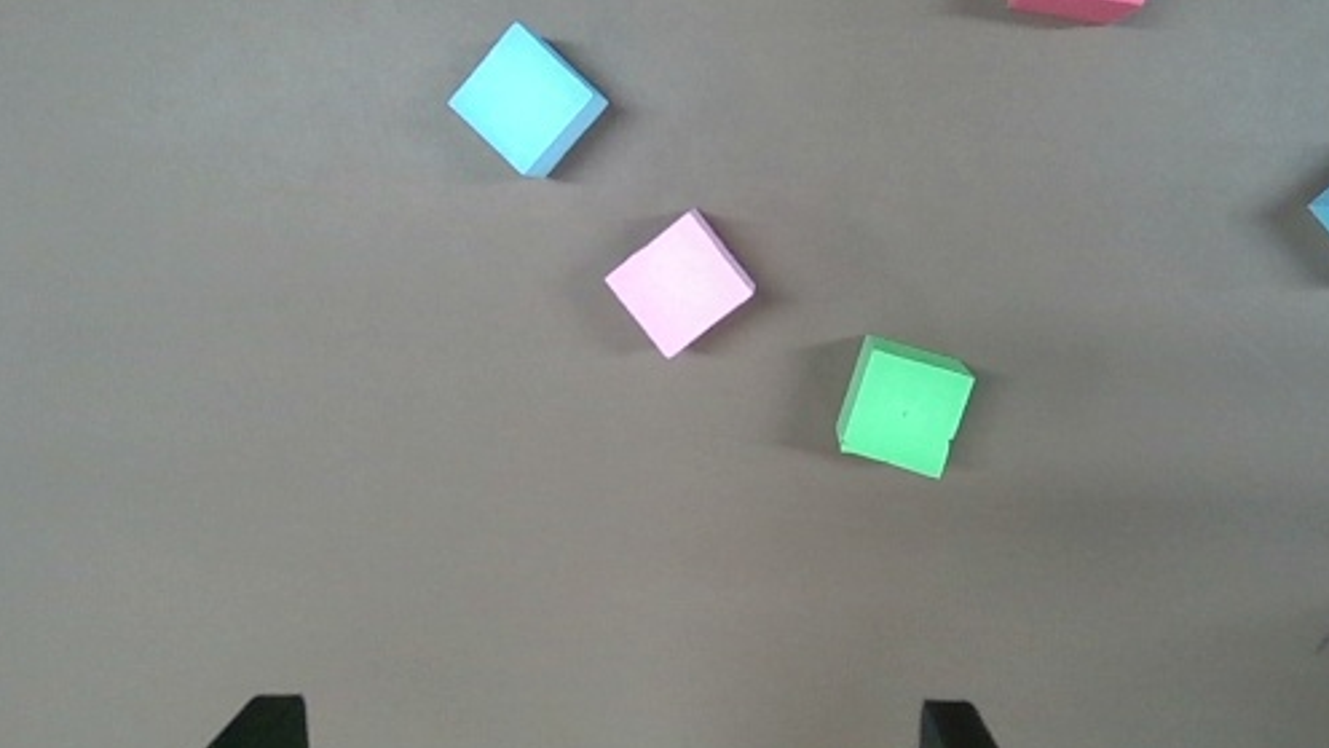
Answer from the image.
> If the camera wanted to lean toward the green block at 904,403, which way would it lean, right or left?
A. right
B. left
A
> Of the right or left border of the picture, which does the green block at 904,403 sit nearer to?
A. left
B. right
B
